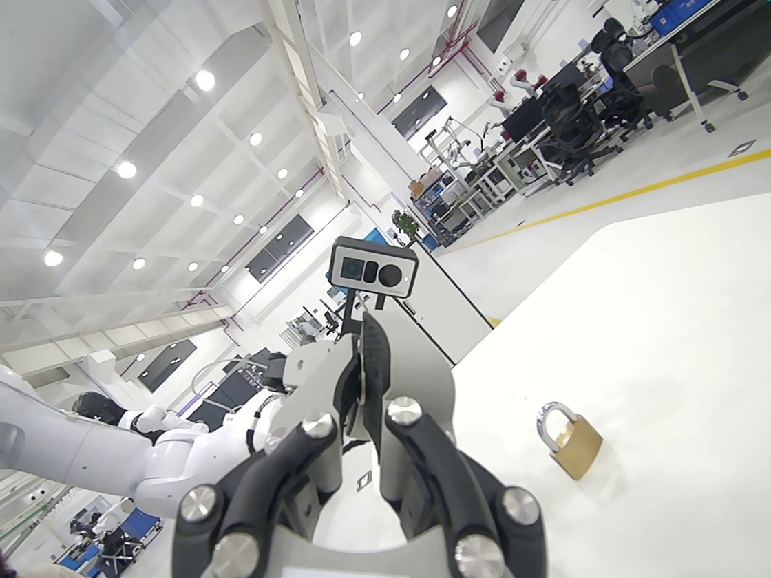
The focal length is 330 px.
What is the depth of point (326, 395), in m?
0.10
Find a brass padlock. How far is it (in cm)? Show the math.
Location: (573, 441)
Edges: (550, 454), (585, 419)
Size in the image = sqrt((585 - 550)^2 + (454 - 419)^2) = 49 px
Real size: about 4.1 cm
Distance = focal length * real size / size in the image = 330 * 4.1 / 49 = 27.6 cm
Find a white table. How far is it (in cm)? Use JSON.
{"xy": [676, 318], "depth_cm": 29.8}
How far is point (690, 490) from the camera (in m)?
0.19
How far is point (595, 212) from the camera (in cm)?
263.4
